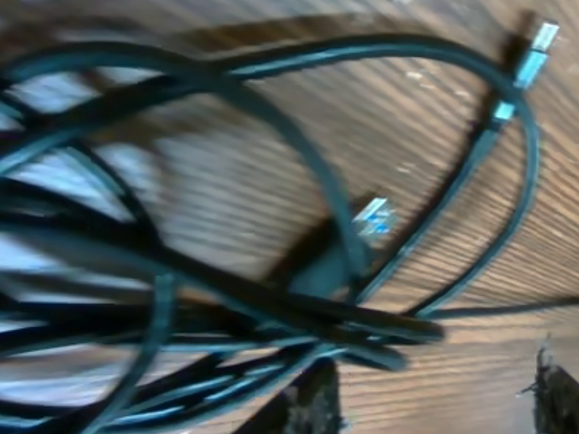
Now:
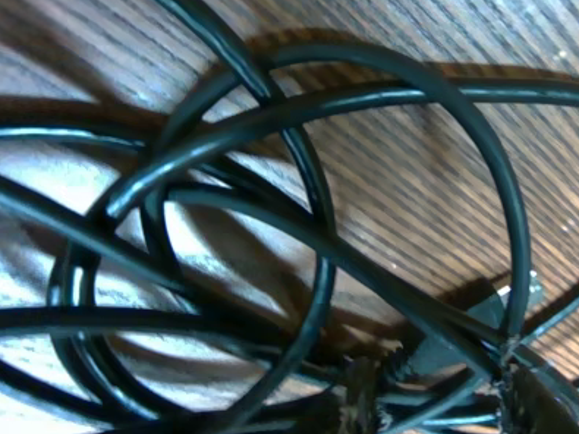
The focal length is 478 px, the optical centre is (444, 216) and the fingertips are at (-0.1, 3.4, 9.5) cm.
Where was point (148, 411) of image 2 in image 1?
[21, 421]
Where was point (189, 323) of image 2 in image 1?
[37, 337]
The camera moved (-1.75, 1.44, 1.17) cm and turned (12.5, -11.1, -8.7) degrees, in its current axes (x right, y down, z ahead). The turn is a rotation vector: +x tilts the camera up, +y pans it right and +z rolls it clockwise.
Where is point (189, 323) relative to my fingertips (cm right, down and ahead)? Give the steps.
Match in image 1: (37, 337)
Lens distortion: small
Corrected for the turn = (37, 337) rotated by (-12.5, 11.1, 8.7) degrees = (137, 377)
Parallax in y = 377 - 323 = 54 px
Pixels from centre = 377 - 216 = 161 px
Depth = (focal length · move down - pixels from centre · move ahead) / parallax = (478 · 1.44 - 161 · 1.17) / 54 = (688.32 - 188.37) / 54 = 499.95 / 54 = 9.3 cm
Right of the camera = (x - centre x) · depth / focal length = (189 - 444) · 9.3 / 478 = -5.0 cm
Down from the camera = (y - centre y) · depth / focal length = (323 - 216) · 9.3 / 478 = 2.1 cm
From the fingertips = (right, down, depth) - fingertips = (-5.0, 2.1, 9.3) - (-0.1, 3.4, 9.5) = (-4.9, -1.3, -0.2) cm
If I closed now, would that point be between the fingertips? maybe
